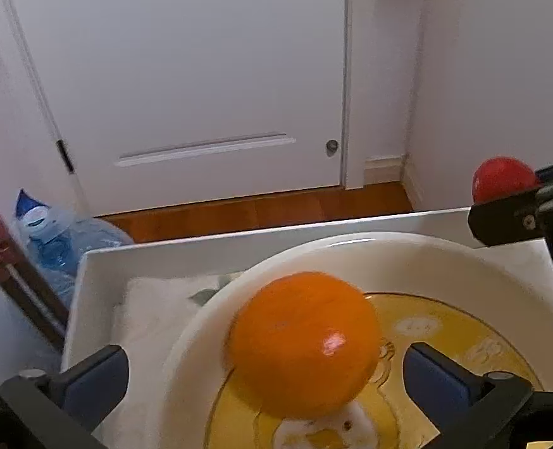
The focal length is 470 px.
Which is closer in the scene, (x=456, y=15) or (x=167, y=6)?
(x=456, y=15)

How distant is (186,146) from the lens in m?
1.240

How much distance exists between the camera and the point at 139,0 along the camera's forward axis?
0.932 meters

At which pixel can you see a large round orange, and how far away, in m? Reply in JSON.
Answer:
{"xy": [304, 343], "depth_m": 0.173}

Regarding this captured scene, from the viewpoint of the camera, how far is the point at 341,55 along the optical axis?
1098 mm

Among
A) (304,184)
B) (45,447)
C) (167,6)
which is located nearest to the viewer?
(45,447)

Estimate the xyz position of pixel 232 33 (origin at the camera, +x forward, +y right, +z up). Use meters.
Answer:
(1.025, -0.099, 0.441)

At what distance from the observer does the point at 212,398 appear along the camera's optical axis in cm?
19.9

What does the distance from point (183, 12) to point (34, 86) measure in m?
0.413

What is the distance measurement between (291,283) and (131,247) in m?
0.091

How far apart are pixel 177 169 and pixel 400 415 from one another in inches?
46.03

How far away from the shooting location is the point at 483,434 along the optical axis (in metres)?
0.071

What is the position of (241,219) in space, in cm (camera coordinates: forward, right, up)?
(135.2, -10.0, 1.4)

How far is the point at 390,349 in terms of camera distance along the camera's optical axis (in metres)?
0.219

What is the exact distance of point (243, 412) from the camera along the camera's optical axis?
19.9 cm

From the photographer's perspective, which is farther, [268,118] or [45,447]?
[268,118]

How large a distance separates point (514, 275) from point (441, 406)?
128 millimetres

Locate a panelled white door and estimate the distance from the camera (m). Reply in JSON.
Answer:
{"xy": [203, 14], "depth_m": 0.980}

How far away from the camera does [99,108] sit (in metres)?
1.110
